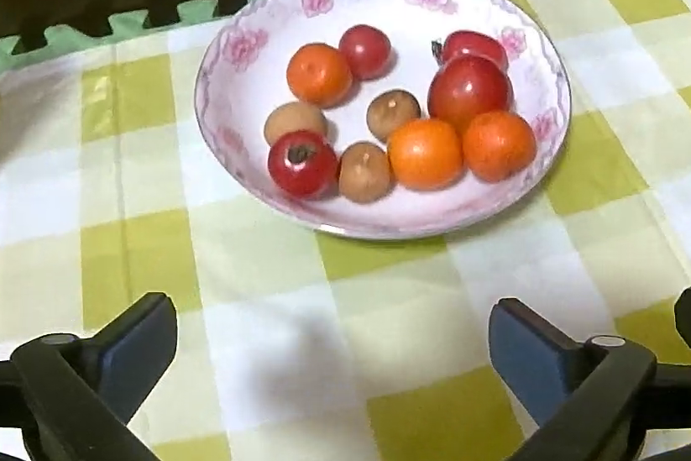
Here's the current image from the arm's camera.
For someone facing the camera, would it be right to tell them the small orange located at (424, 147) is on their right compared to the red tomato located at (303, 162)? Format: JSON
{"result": "no"}
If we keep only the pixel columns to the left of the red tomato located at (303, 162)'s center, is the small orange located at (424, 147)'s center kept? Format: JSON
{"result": "no"}
